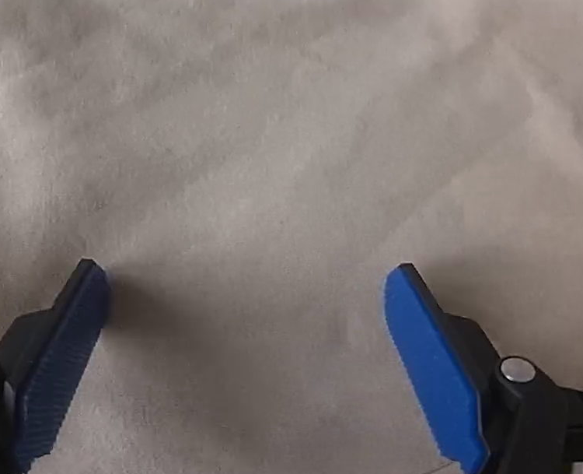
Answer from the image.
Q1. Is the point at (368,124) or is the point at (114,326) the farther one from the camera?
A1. point at (368,124)

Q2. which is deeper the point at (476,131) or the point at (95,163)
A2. point at (476,131)

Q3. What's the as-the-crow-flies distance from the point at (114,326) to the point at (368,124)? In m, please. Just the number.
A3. 0.093

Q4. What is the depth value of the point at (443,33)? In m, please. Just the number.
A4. 0.157

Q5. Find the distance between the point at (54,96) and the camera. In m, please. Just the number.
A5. 0.121

